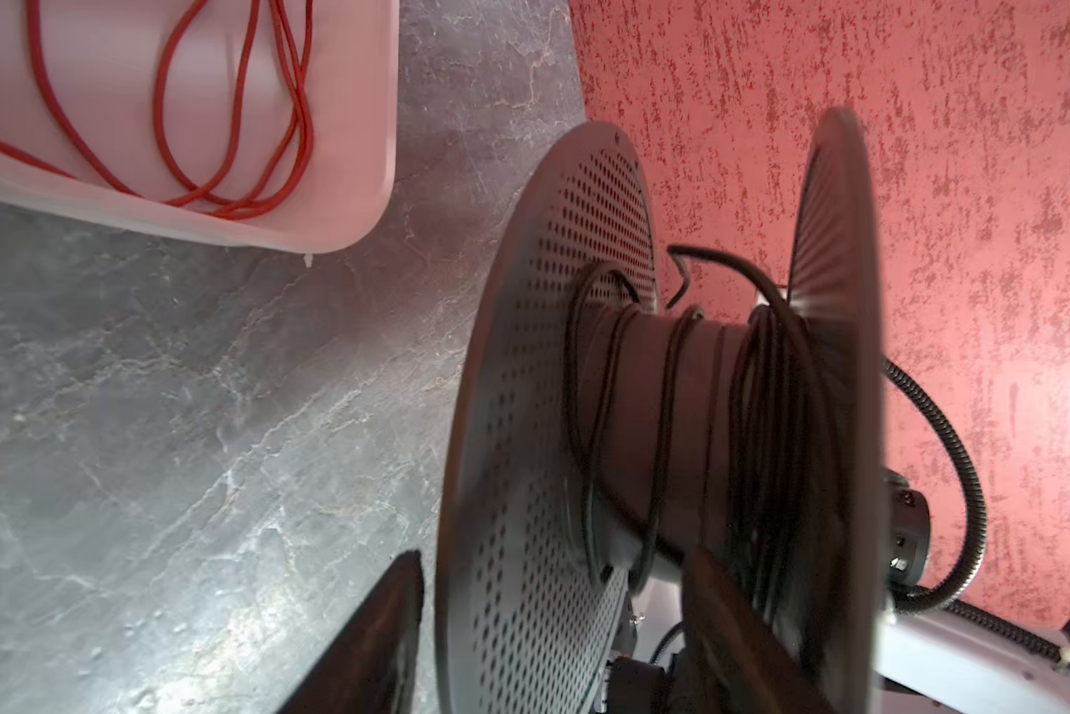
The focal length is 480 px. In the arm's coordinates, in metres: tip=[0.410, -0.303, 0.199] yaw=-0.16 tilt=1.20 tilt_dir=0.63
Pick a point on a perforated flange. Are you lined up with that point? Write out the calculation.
Perforated flange: pixel (522, 614)
Going straight down, the gripper lands at: (489, 570)
Offset right in the picture ≈ 0.020 m
Offset up in the picture ≈ -0.014 m
Picture right, in the arm's axes = (cos(yaw), sin(yaw)) = (cos(-0.16), sin(-0.16)) = (0.987, -0.159)
Picture up, in the arm's axes = (-sin(yaw), cos(yaw)) = (0.159, 0.987)
Move = offset right * picture right + offset up * picture up = 0.020 * (0.987, -0.159) + (-0.014) * (0.159, 0.987) = (0.018, -0.017) m
Goal = tip + move = (0.410, -0.303) + (0.018, -0.017) = (0.428, -0.320) m
Distance to move = sqrt(0.018^2 + (-0.017)^2) = 0.025 m
Lined up (within 0.02 m)? 0.025 >= 0.02, so no
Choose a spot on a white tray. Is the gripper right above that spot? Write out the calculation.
White tray: pixel (97, 18)
Going straight down, the gripper lands at: (489, 570)
Offset right in the picture ≈ -0.038 m
Offset up in the picture ≈ 0.171 m
Picture right, in the arm's axes = (cos(yaw), sin(yaw)) = (cos(-0.16), sin(-0.16)) = (0.987, -0.159)
Picture up, in the arm's axes = (-sin(yaw), cos(yaw)) = (0.159, 0.987)
Move = offset right * picture right + offset up * picture up = -0.038 * (0.987, -0.159) + 0.171 * (0.159, 0.987) = (-0.010, 0.175) m
Goal = tip + move = (0.410, -0.303) + (-0.010, 0.175) = (0.400, -0.128) m
Distance to move = sqrt((-0.010)^2 + 0.175^2) = 0.175 m
Lined up (within 0.02 m)? 0.175 >= 0.02, so no
